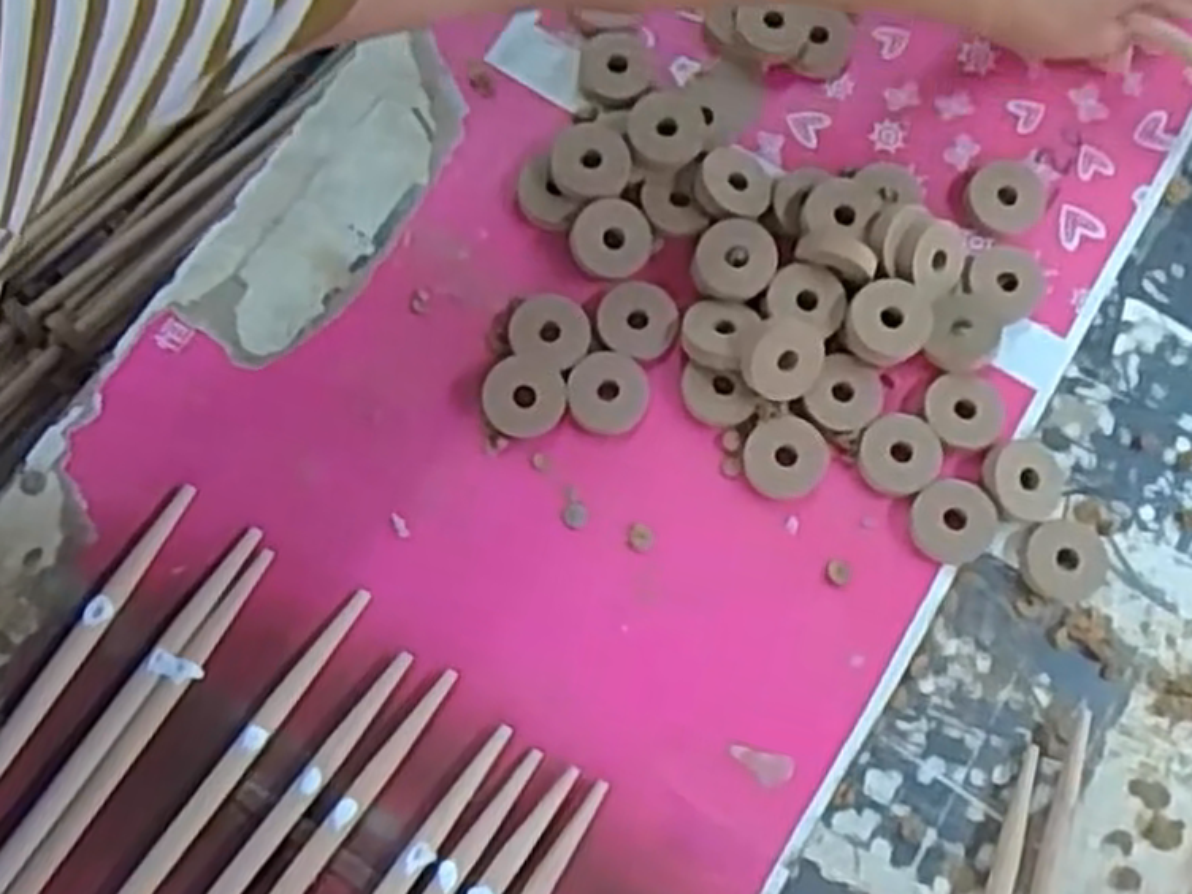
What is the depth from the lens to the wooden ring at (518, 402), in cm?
49.5
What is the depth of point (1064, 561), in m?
0.49
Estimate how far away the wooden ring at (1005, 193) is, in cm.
53.3
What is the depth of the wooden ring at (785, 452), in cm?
49.8
